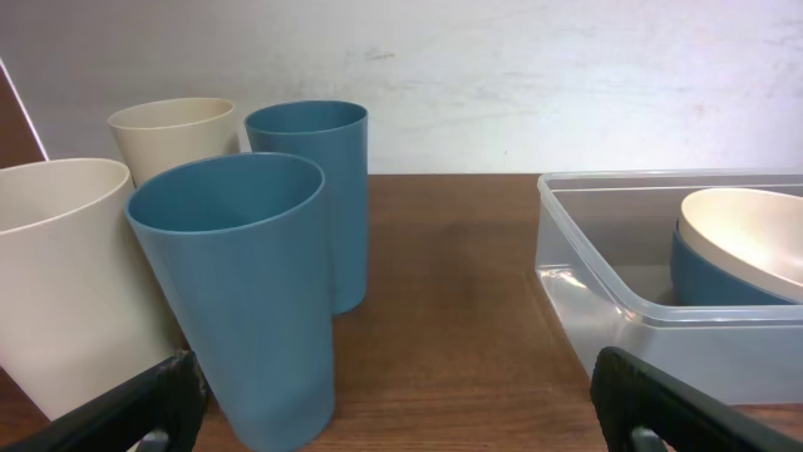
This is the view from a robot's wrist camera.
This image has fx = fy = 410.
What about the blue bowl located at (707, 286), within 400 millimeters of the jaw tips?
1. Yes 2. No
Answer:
1
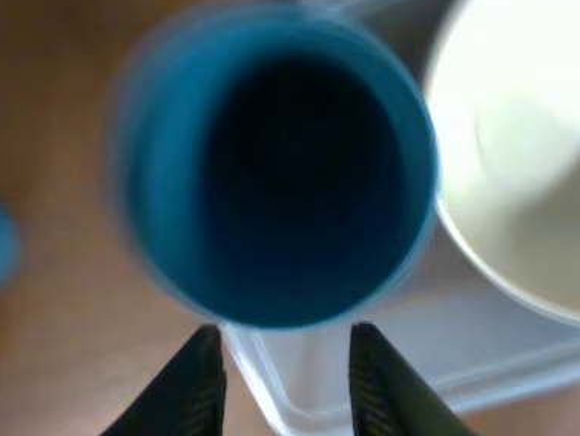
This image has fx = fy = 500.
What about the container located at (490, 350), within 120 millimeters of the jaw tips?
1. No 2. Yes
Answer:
1
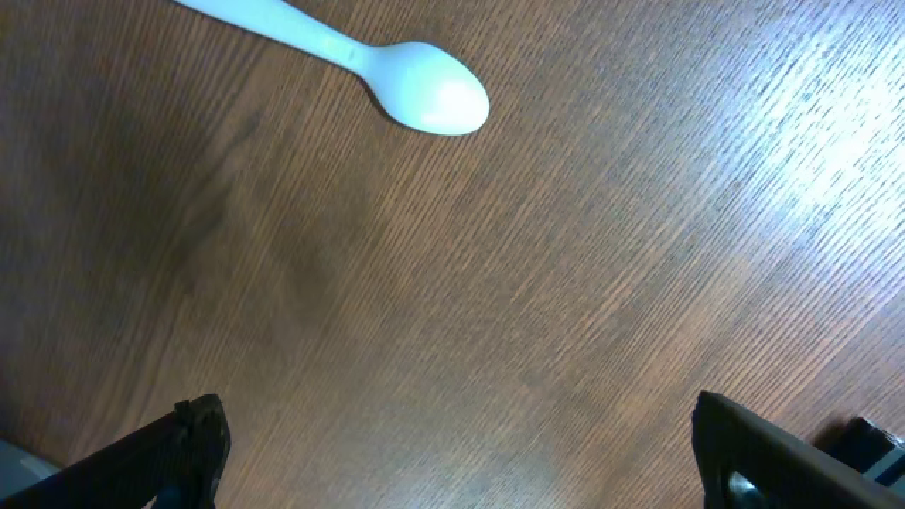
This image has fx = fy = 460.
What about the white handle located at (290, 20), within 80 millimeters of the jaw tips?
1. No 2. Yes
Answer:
1
